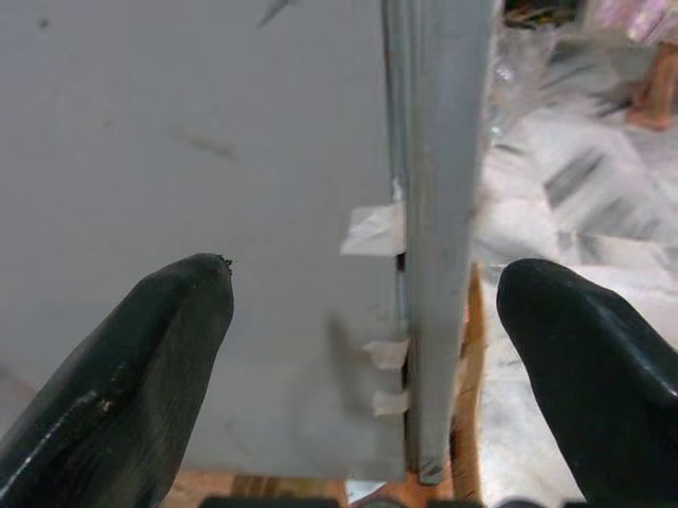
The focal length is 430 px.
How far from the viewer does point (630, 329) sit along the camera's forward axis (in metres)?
0.07

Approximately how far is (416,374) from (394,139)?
0.694 feet

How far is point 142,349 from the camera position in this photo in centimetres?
6.3

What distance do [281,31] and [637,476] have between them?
0.17 m

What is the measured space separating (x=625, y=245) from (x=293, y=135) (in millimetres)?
1144

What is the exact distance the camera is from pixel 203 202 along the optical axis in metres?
0.23

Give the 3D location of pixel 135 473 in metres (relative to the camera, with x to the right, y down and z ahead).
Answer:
(-0.030, 0.032, 0.062)

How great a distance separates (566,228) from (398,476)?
86.4 centimetres

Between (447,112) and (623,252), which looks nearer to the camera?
(447,112)

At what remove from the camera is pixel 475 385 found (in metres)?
0.85

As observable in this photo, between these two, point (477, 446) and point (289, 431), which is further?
point (477, 446)

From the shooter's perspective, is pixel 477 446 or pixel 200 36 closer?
pixel 200 36

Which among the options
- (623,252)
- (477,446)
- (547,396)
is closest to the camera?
(547,396)

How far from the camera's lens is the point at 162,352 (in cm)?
6.6

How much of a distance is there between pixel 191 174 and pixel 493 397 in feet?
2.59

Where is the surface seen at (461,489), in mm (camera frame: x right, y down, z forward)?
(195, 386, 702)

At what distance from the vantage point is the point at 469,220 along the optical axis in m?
0.23

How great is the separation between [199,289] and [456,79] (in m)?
0.14

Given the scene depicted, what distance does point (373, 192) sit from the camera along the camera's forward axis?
214mm

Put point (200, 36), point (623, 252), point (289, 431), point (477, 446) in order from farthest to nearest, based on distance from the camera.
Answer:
point (623, 252) > point (477, 446) > point (289, 431) > point (200, 36)

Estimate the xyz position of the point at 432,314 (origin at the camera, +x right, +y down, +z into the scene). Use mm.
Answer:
(60, 41, 286)

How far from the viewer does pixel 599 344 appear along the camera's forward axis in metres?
0.07

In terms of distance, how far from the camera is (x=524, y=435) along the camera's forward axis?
0.78m
